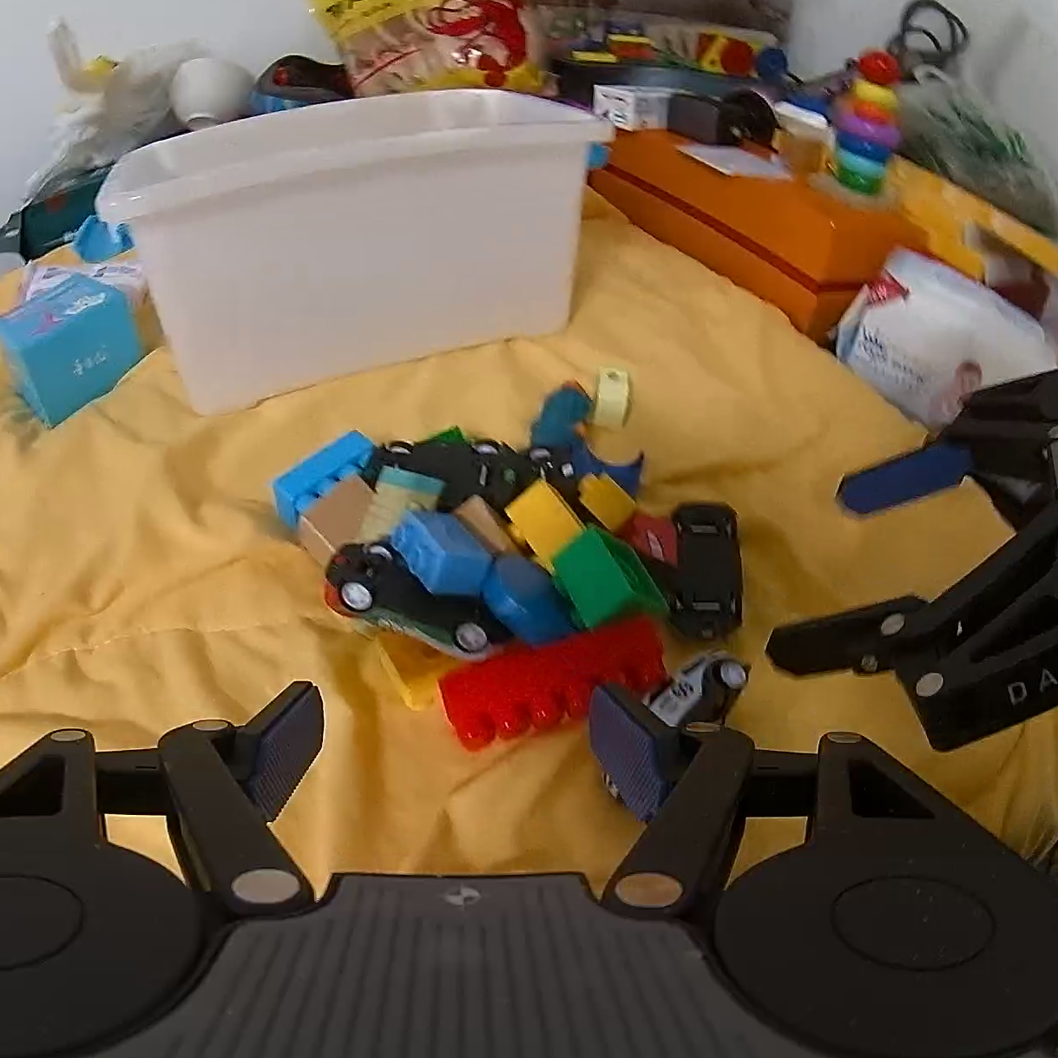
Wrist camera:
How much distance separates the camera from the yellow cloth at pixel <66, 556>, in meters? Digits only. 0.270
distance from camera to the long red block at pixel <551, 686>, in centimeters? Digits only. 20.4
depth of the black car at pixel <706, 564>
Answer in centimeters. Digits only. 25.2
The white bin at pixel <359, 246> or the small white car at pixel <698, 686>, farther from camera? white bin
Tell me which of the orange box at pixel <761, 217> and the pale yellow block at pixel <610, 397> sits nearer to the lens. pale yellow block
